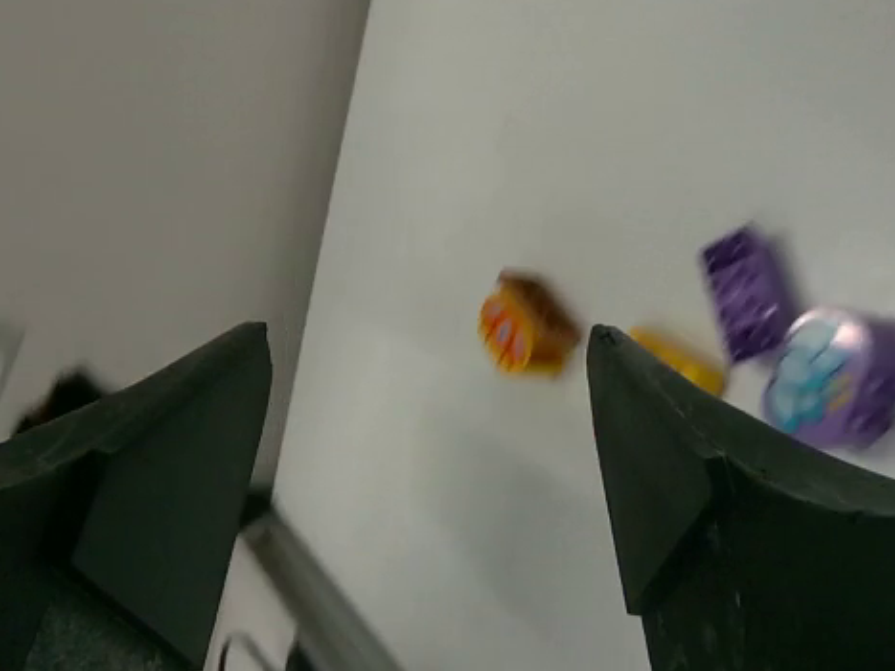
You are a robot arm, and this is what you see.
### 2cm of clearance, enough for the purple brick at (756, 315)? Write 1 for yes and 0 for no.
0

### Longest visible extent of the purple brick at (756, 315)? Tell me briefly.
Best guess, 6.0cm.

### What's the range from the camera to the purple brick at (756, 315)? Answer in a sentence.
That's 35.3cm.

